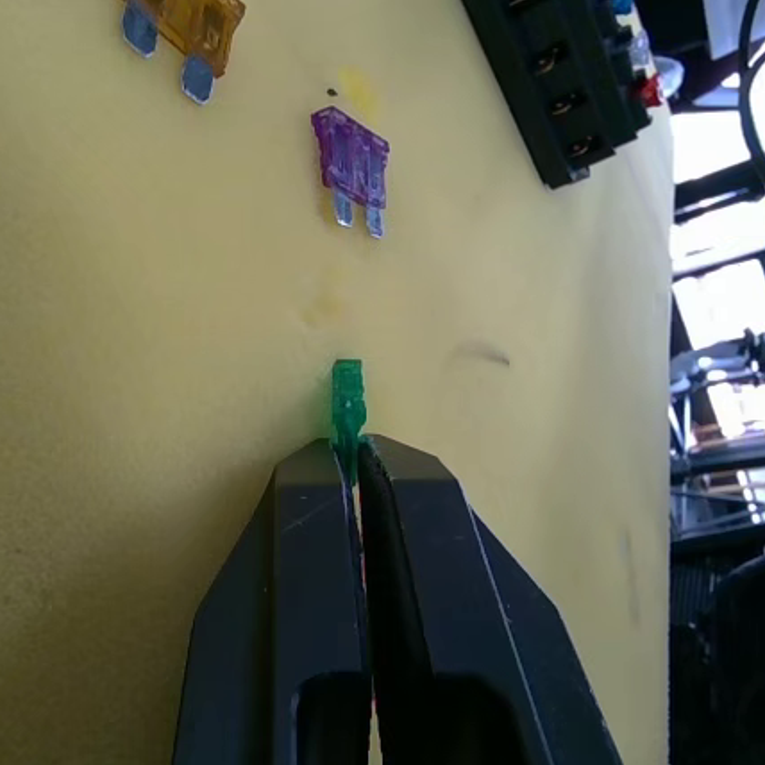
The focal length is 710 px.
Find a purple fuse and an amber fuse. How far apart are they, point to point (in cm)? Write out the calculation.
Purple fuse: at (349, 161), depth: about 12.3 cm
Amber fuse: at (181, 18), depth: about 9.8 cm
Gap across the image: about 2.8 cm
Depth gap = 12.3 - 9.8 = 2.5 cm
Total distance = sqrt(gap across the image^2 + depth gap^2) = sqrt(2.8^2 + 2.5^2) = 3.8 cm
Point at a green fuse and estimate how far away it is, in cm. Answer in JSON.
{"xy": [345, 401], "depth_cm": 10.3}
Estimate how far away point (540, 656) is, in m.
0.061
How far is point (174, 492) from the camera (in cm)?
7.9
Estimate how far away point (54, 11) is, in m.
0.082
